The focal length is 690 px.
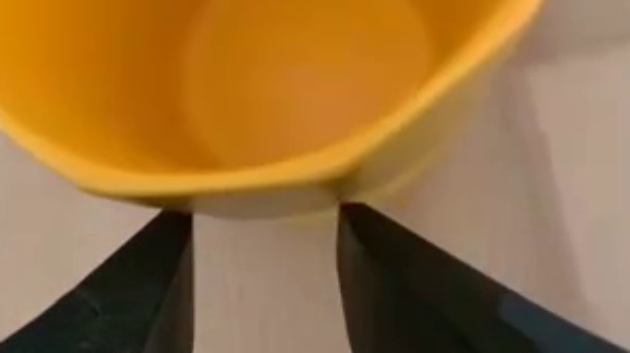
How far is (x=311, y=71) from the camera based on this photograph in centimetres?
15.6

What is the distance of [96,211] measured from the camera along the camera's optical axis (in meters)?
0.18

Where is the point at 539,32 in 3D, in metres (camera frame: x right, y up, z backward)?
(0.053, 0.035, -0.172)

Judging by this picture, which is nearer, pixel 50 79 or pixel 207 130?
pixel 50 79

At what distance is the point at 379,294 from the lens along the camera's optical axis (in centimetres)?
9.0

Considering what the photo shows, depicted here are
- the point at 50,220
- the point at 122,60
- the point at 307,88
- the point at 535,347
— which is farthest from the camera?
the point at 50,220

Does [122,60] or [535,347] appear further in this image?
[122,60]

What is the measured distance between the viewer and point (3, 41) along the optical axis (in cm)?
9.6

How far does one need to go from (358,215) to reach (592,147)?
0.08m

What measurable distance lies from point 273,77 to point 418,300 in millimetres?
88

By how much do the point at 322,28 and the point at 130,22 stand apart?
4.4 cm

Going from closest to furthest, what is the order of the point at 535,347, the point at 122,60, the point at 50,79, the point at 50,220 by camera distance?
the point at 535,347 < the point at 50,79 < the point at 122,60 < the point at 50,220

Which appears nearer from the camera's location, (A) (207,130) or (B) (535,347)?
(B) (535,347)

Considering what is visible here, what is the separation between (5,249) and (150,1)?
3.37 inches

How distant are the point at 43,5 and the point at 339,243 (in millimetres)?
62

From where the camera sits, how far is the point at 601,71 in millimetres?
168

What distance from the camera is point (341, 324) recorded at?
0.544 feet

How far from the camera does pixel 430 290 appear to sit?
3.12 inches

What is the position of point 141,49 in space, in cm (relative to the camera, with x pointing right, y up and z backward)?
(-3.7, 2.7, -14.0)

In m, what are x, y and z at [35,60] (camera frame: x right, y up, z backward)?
(-0.044, 0.018, -0.103)

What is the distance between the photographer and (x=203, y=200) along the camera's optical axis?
8.1 centimetres

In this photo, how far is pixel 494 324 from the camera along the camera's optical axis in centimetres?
7.2

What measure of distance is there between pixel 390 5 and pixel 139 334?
108 millimetres
